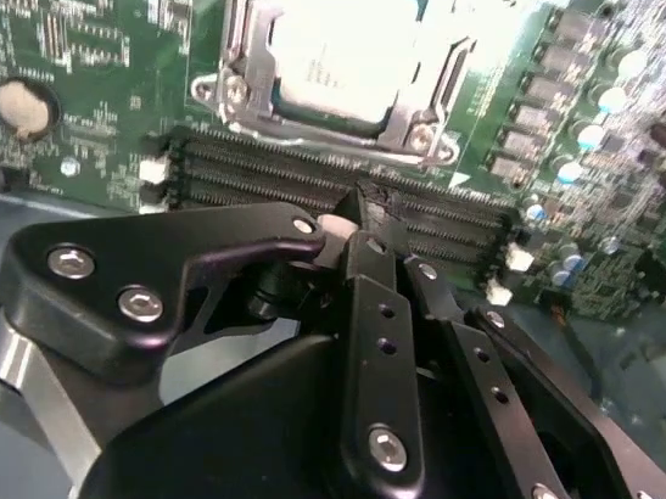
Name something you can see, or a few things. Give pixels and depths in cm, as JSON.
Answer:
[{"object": "thin silver metal cpu cover", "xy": [248, 71], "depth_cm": 16.5}, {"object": "pale silver-grey square cpu", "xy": [347, 48], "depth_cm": 15.7}]

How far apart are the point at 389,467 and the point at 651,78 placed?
0.558 feet

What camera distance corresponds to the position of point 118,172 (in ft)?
0.66

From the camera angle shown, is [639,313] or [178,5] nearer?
[178,5]

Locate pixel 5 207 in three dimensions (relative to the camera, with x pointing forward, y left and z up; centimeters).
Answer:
(19.9, 13.5, 1.7)

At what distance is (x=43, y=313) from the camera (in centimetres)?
6.5

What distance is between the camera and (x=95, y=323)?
0.212ft

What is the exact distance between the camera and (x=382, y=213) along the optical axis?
0.14 metres

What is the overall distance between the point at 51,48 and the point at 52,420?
155mm

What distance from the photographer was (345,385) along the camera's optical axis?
7.2cm

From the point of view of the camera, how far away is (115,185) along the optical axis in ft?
0.67

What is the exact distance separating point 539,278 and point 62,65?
214mm

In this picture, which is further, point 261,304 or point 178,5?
point 178,5

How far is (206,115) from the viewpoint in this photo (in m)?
0.18

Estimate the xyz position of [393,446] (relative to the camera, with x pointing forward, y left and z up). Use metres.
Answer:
(0.064, -0.008, -0.026)

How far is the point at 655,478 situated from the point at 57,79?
8.37 inches

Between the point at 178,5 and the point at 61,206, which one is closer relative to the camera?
the point at 178,5

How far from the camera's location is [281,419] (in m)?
0.07
